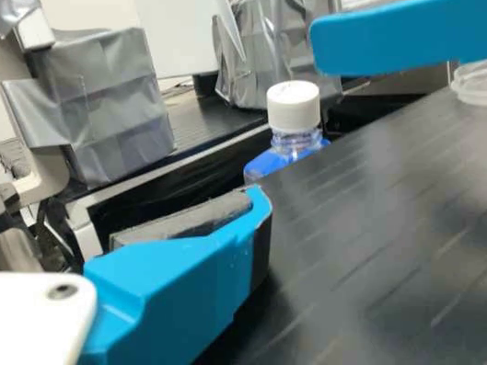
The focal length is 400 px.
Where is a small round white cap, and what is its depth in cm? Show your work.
Pixel: (293, 100)
Endpoints: (267, 107), (319, 107)
Size in pixels = 319 - 267 = 52 px
Actual size ≈ 4.0 cm
Depth = focal length × actual size / size in pixels = 400 × 4.0 / 52 = 30.8 cm
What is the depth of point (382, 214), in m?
0.184
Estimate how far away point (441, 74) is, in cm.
55.6
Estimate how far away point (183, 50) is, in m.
0.600
